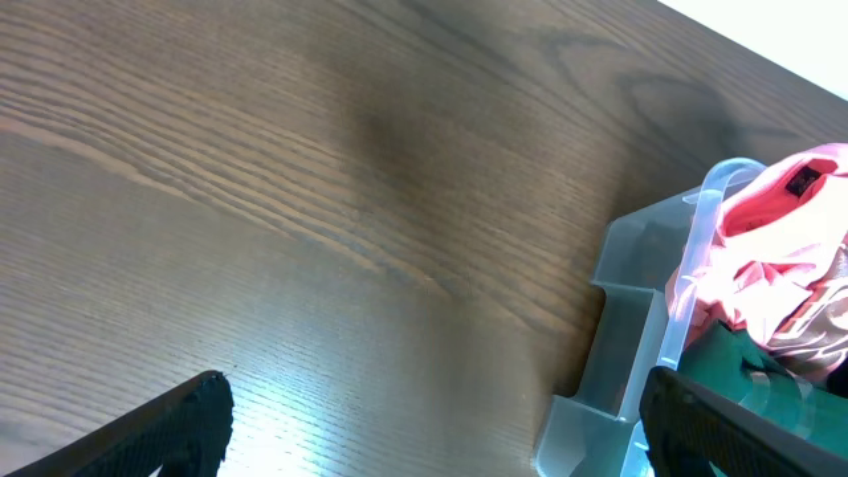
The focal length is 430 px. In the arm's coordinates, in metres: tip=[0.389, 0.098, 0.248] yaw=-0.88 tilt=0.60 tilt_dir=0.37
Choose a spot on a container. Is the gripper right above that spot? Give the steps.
Container: at (592, 444)
Where the gripper would land: (356, 316)
Error right in the image ≈ 0.168 m
Error up in the image ≈ -0.088 m
Image right, in the arm's axes = (cos(yaw), sin(yaw)) = (cos(-0.88), sin(-0.88)) = (0.637, -0.771)
Image up, in the arm's axes = (-sin(yaw), cos(yaw)) = (0.771, 0.637)
Move = error right × image right + error up × image up = 0.168 × (0.637, -0.771) + (-0.088) × (0.771, 0.637) = (0.039, -0.186) m
Target = tip + move = (0.389, 0.098) + (0.039, -0.186) = (0.428, -0.088) m
Distance to move = √(0.039² + (-0.186)²) = 0.190 m
Lined up (within 0.02 m)? 0.190 ≥ 0.02, so no
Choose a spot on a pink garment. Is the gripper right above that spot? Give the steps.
Pink garment: at (782, 231)
Where the gripper would land: (356, 316)
Error right in the image ≈ 0.230 m
Error up in the image ≈ 0.057 m
Image right, in the arm's axes = (cos(yaw), sin(yaw)) = (cos(-0.88), sin(-0.88)) = (0.637, -0.771)
Image up, in the arm's axes = (-sin(yaw), cos(yaw)) = (0.771, 0.637)
Move = error right × image right + error up × image up = 0.230 × (0.637, -0.771) + 0.057 × (0.771, 0.637) = (0.190, -0.141) m
Target = tip + move = (0.389, 0.098) + (0.190, -0.141) = (0.579, -0.043) m
Distance to move = √(0.190² + (-0.141)²) = 0.237 m
Lined up (within 0.02 m)? 0.237 ≥ 0.02, so no
